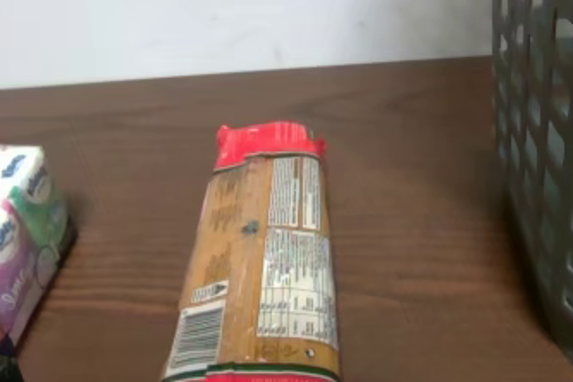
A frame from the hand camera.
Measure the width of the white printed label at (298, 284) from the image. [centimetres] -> 4.1 centimetres
